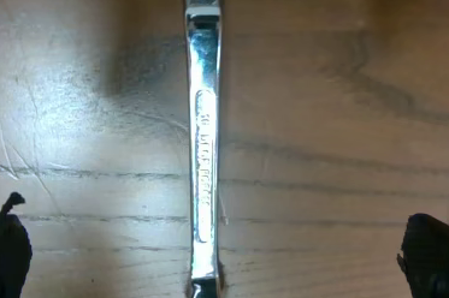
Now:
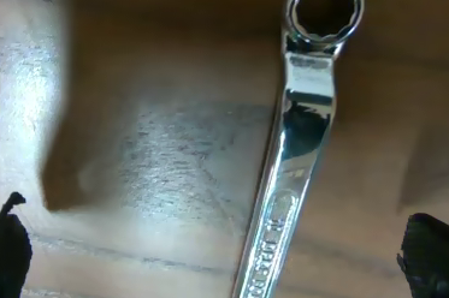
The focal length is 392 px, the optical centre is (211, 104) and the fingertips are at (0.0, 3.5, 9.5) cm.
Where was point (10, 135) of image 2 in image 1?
out of view
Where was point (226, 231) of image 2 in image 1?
[176, 140]
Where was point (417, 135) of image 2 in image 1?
[296, 40]
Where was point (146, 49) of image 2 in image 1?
[88, 6]
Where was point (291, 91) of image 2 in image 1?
[193, 16]
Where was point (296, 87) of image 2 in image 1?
[193, 11]
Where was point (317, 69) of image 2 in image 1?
out of view
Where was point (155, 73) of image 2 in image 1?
[98, 23]
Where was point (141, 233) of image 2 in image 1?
[111, 153]
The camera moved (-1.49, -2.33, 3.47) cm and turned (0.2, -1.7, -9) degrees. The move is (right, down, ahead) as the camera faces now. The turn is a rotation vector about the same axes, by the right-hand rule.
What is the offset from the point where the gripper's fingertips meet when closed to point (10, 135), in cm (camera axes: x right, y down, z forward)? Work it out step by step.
In image 1: out of view, so can't triangulate
Estimated depth ≈ 9.8 cm
Right of the camera = (x - centre x) × depth / focal length = (10 - 211) × 9.8 / 392 = -5.0 cm
Down from the camera = (y - centre y) × depth / focal length = (135 - 104) × 9.8 / 392 = 0.8 cm
From the fingertips = (right, down, depth) - fingertips = (-5.0, 0.8, 9.8) - (0.0, 3.5, 9.5) = (-5.0, -2.7, 0.3) cm
Between the fingers? no
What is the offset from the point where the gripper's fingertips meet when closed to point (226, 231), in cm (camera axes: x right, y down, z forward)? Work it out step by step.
In image 1: (176, 140)
Lens distortion: small
Corrected for the turn = (176, 140) rotated by (-0.2, 1.7, 9) degrees = (182, 136)
Disparity in y = 136 - 231 = -95 px
Pixels from centre = 136 - 104 = 32 px
Depth = (focal length × move down - pixels from centre × move ahead) / disparity = (392 × (-2.33) - 32 × 3.47) / (-95) = (-913.36 - 111.04) / (-95) = -1024.4 / (-95) = 10.8 cm
Right of the camera = (x - centre x) × depth / focal length = (226 - 211) × 10.8 / 392 = 0.4 cm
Down from the camera = (y - centre y) × depth / focal length = (231 - 104) × 10.8 / 392 = 3.5 cm
From the fingertips = (right, down, depth) - fingertips = (0.4, 3.5, 10.8) - (0.0, 3.5, 9.5) = (0.4, 0.0, 1.3) cm
Between the fingers? maybe
